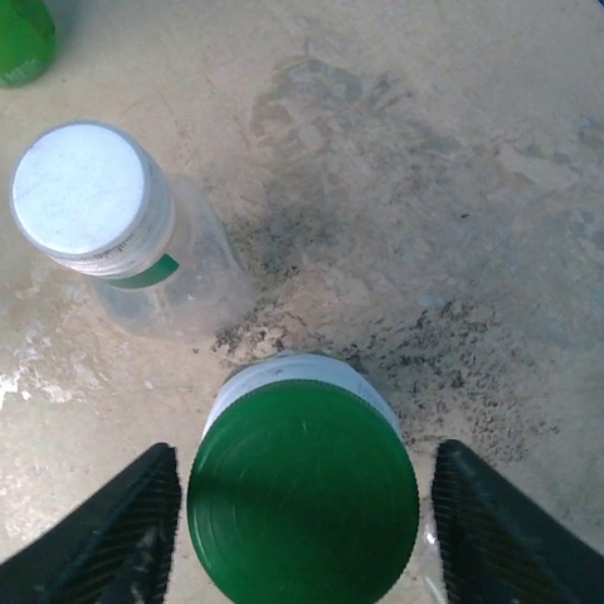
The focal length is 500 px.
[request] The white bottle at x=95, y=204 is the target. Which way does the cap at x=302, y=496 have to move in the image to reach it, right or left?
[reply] left
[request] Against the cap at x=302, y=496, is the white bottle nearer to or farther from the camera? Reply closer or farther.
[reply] farther
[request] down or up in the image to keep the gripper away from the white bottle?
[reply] down
